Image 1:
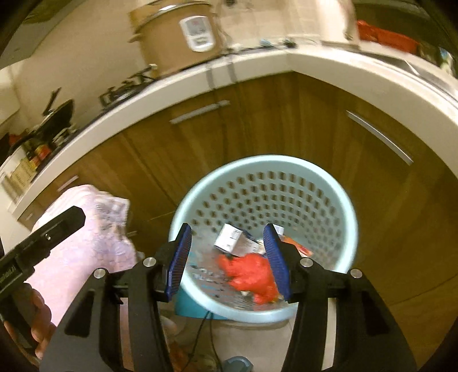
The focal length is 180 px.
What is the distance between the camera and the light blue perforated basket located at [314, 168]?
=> 27 centimetres from the camera.
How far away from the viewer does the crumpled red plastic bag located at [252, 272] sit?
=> Around 30 centimetres.
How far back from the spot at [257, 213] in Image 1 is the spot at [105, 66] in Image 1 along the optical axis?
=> I'd say 19 centimetres.
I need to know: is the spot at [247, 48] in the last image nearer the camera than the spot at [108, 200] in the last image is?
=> no
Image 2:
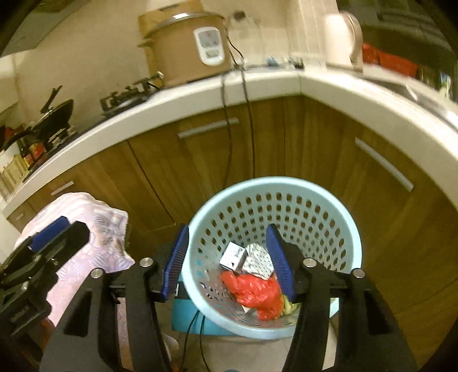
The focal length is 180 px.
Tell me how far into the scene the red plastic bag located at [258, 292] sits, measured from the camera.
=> Approximately 29 centimetres.
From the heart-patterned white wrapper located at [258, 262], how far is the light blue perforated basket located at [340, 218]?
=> Best guess: 19 centimetres.
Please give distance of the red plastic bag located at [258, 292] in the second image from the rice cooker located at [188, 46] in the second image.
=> They're about 62 centimetres apart.
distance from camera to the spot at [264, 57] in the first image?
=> Roughly 31 centimetres from the viewpoint.
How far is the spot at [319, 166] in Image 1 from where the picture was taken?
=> It's roughly 44 centimetres from the lens.
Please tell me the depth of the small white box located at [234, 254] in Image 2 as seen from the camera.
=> About 34 centimetres.
